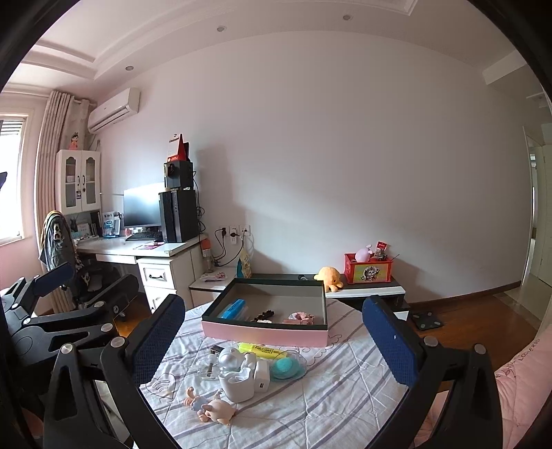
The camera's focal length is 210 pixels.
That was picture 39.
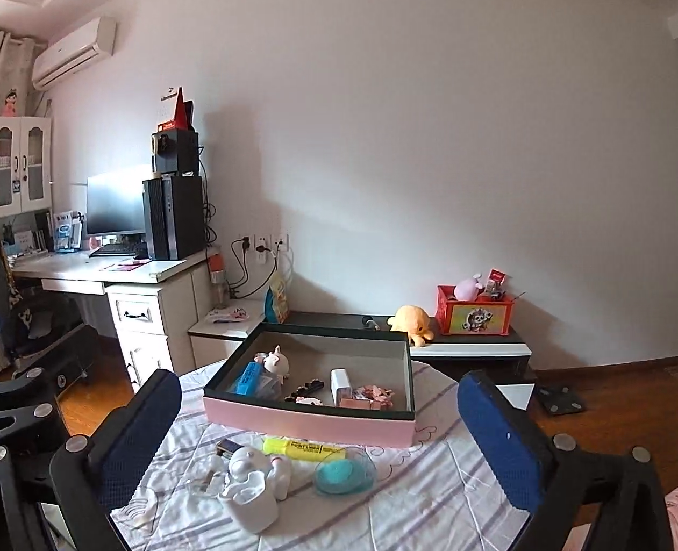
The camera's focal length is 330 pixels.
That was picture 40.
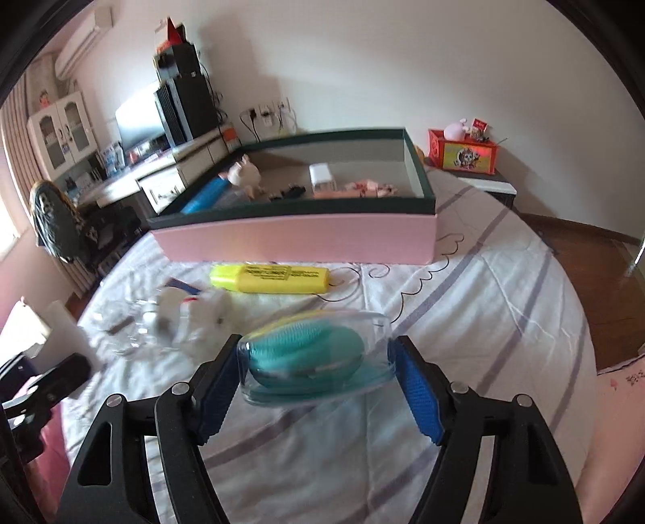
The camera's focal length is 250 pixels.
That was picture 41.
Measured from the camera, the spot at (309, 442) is 0.1m away.
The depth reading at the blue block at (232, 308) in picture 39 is 0.5m.
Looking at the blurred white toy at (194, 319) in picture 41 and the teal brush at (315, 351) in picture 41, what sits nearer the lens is the teal brush.
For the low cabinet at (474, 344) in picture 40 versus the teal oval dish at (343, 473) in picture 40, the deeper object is the low cabinet.
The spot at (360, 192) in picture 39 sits 1.4m from the camera.
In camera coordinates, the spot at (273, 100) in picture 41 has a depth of 1.1m.
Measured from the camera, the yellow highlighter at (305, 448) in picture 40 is 0.4m away.
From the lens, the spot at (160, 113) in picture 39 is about 1.6m away.
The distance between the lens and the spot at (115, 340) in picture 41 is 0.2m.
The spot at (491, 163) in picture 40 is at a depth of 1.4m.
